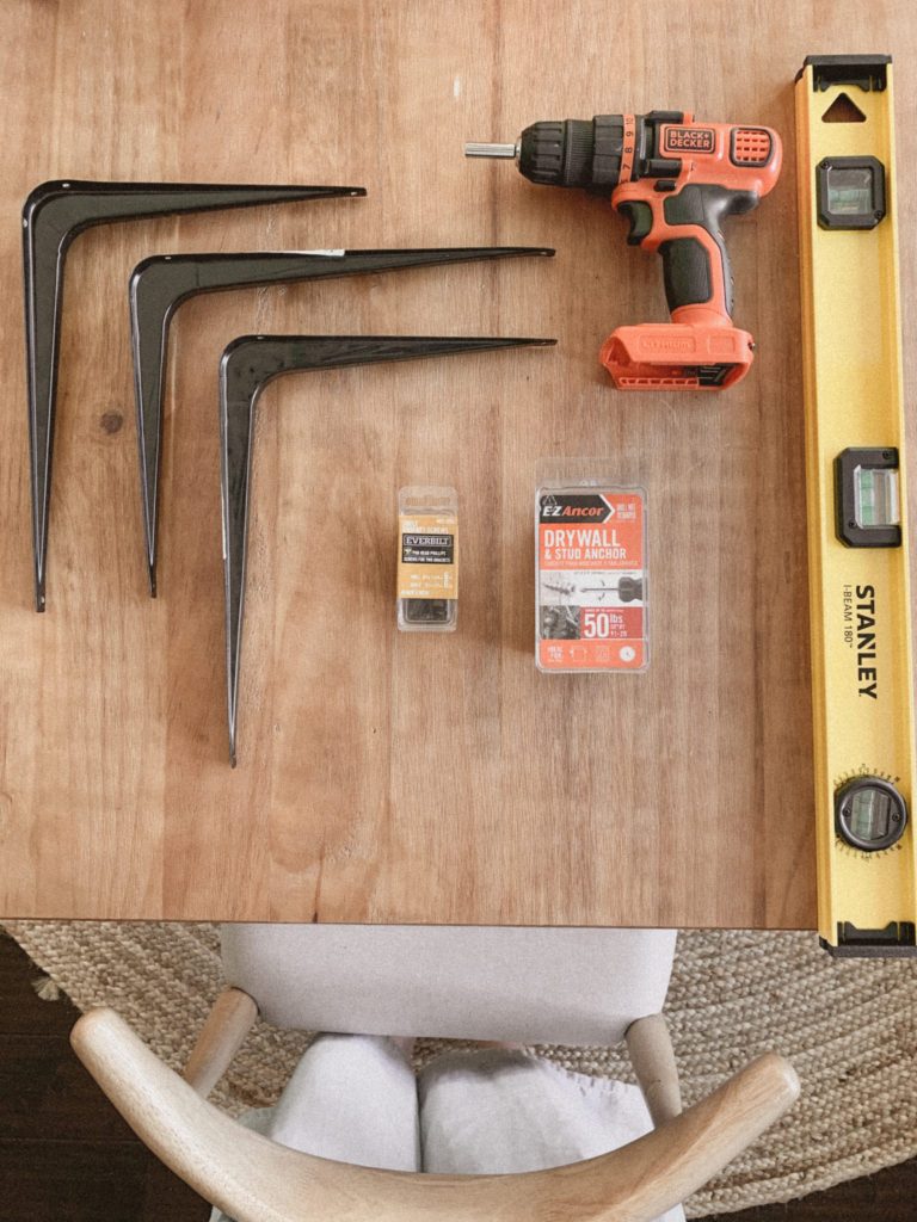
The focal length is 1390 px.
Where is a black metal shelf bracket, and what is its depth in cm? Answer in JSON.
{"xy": [48, 285], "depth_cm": 100.3}
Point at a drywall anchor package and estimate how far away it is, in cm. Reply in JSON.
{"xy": [590, 574], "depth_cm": 96.7}
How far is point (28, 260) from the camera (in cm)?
100.1
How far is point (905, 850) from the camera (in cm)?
94.9
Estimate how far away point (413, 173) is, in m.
1.015
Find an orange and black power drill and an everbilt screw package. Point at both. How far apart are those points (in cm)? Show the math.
Orange and black power drill: pixel (668, 222), depth ≈ 96.8 cm
Everbilt screw package: pixel (428, 560), depth ≈ 98.1 cm
Offset across the image ≈ 28.7 cm
Depth offset = 98.1 - 96.8 = 1.3 cm
Straight-line distance = sqrt(offset across the image^2 + depth offset^2) = sqrt(28.7^2 + 1.3^2) = 28.7 cm
